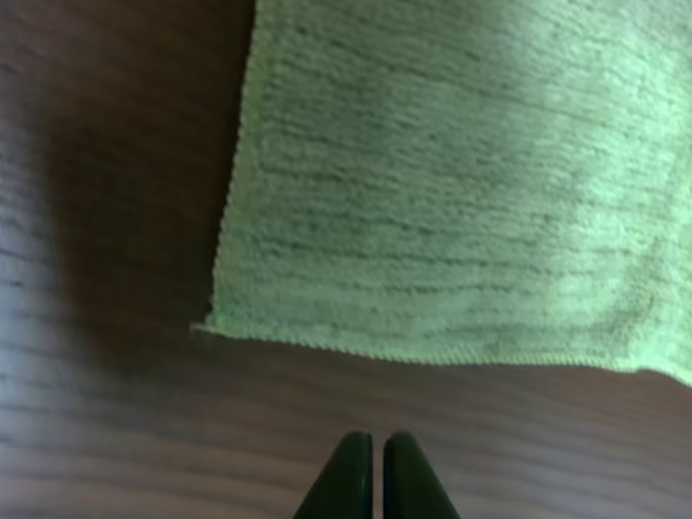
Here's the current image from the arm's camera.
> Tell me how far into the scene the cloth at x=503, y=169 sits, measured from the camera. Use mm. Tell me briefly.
In camera coordinates, the cloth at x=503, y=169 has a depth of 152 mm.
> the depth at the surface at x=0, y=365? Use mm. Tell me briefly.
The camera sees the surface at x=0, y=365 at a depth of 111 mm.
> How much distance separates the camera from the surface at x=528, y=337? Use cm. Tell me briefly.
The estimated depth of the surface at x=528, y=337 from the camera is 17.4 cm.
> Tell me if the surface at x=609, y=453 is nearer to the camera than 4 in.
no
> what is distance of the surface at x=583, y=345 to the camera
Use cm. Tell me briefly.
The distance from the camera to the surface at x=583, y=345 is 18.5 cm.
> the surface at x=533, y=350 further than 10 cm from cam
yes
